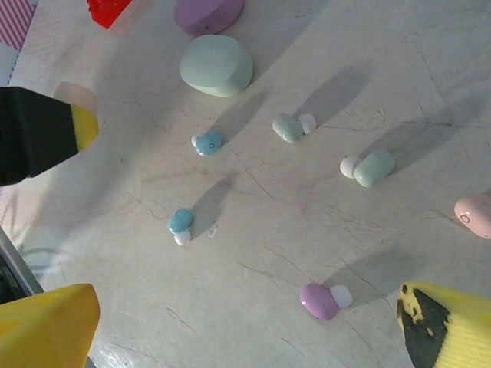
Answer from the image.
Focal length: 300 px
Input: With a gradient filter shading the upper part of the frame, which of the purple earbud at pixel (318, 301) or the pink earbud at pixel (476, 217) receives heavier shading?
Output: the pink earbud
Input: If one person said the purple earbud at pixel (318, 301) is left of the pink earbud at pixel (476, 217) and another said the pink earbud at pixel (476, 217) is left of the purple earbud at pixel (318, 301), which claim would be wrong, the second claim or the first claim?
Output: the second claim
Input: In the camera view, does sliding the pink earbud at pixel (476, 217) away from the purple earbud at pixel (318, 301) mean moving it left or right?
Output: right
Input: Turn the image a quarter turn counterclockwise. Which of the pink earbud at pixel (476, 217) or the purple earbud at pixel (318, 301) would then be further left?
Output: the pink earbud
